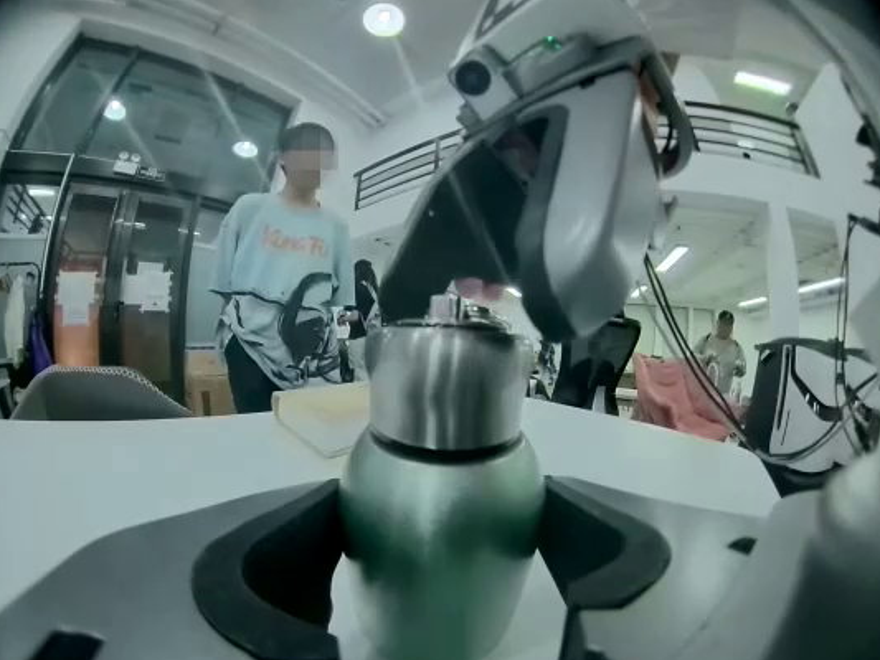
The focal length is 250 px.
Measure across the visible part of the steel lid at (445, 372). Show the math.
Physical size ≈ 4.8 cm
Opposite edges: (372, 372), (529, 372)
Apparent size = 529 - 372 = 157 px
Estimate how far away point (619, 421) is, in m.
0.37
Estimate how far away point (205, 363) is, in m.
2.10
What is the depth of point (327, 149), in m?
0.62
